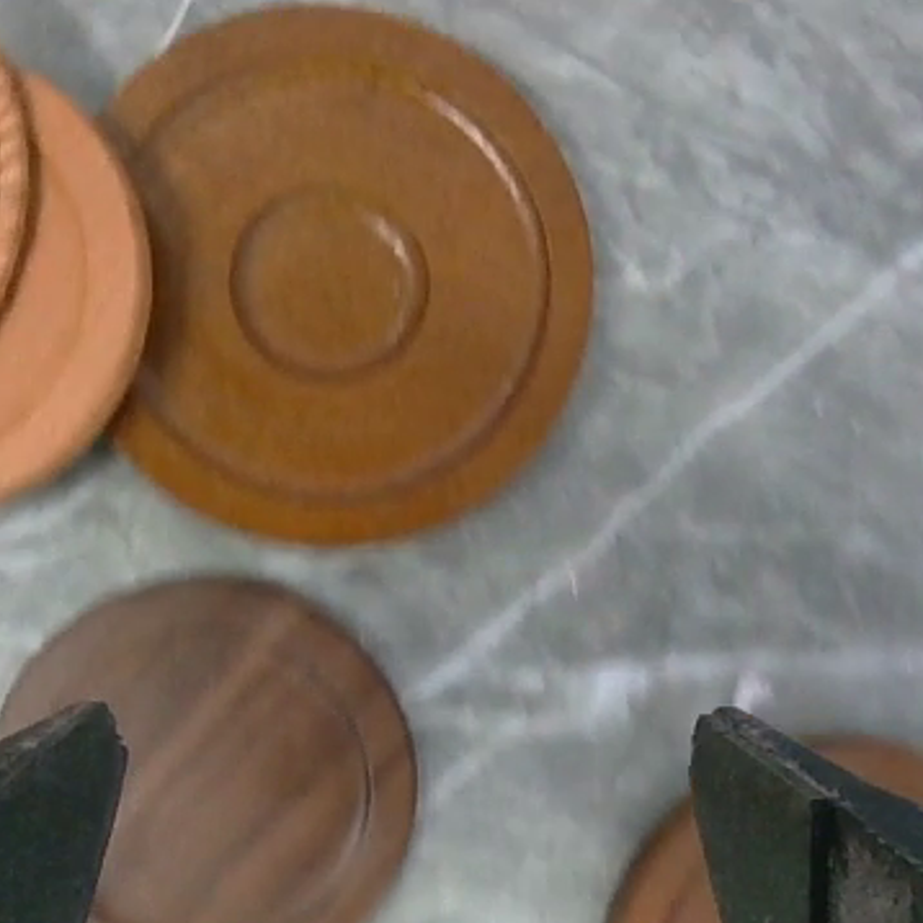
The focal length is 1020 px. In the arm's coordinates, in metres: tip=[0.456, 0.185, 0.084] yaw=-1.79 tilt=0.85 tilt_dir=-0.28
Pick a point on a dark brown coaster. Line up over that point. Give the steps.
Dark brown coaster: pixel (272, 779)
Going straight down, the gripper lands at: (402, 670)
Offset right in the image ≈ -0.028 m
Offset up in the image ≈ -0.023 m
Image right, in the arm's axes = (cos(yaw), sin(yaw)) = (cos(-1.79), sin(-1.79)) = (-0.217, -0.976)
Image up, in the arm's axes = (-sin(yaw), cos(yaw)) = (0.976, -0.217)
Move = offset right × image right + offset up × image up = -0.028 × (-0.217, -0.976) + (-0.023) × (0.976, -0.217) = (-0.016, 0.032) m
New position = tip + move = (0.456, 0.185) + (-0.016, 0.032) = (0.440, 0.217) m
Distance to move = √((-0.016)² + 0.032²) = 0.036 m
Already lined up (within 0.02 m)? 0.036 ≥ 0.02, so no
